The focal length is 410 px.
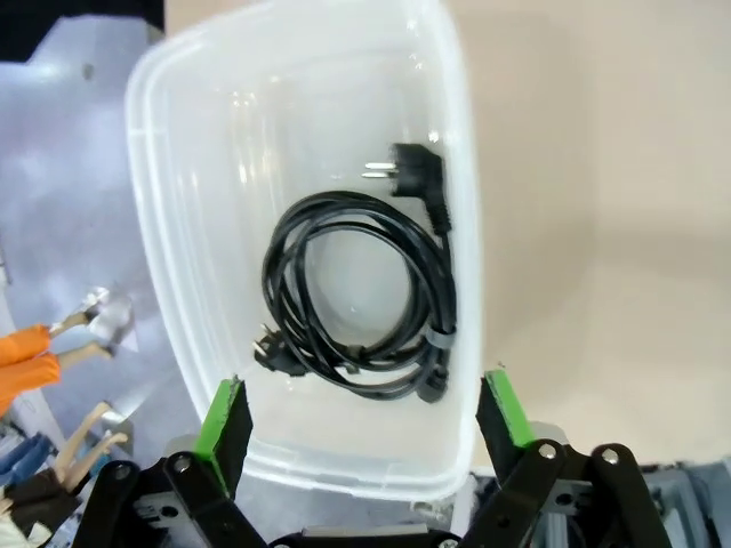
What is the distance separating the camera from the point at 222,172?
316 mm

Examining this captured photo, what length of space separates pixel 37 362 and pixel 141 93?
1868 millimetres

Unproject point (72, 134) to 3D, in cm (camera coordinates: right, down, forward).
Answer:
(-134.3, -67.8, 148.4)

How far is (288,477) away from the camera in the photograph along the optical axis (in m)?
0.302

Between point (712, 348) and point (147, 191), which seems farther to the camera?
point (712, 348)

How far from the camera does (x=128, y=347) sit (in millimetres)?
1820

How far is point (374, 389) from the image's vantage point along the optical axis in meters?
0.315

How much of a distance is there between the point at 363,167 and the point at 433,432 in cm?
21.9

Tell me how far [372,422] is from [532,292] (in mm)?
175

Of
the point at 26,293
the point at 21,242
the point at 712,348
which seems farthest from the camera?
the point at 26,293

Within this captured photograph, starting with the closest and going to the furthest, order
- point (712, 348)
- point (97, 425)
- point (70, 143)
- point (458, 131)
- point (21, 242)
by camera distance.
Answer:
point (458, 131) → point (712, 348) → point (70, 143) → point (21, 242) → point (97, 425)

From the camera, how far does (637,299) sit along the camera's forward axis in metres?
0.293

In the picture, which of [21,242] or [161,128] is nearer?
[161,128]

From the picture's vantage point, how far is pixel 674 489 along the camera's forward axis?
3.528ft

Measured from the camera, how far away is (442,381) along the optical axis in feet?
1.045

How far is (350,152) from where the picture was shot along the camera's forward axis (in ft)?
1.019

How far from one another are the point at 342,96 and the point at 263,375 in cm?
25.1

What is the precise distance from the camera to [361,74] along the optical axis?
28.5 centimetres

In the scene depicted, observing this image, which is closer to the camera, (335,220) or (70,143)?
(335,220)

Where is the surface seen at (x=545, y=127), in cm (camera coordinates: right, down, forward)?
(13.3, -11.3, 27.0)

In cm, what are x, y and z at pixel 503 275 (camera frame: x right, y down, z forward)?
(11.1, -0.5, 31.9)

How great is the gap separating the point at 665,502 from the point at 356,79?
67.16 inches

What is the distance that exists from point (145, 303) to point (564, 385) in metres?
1.768
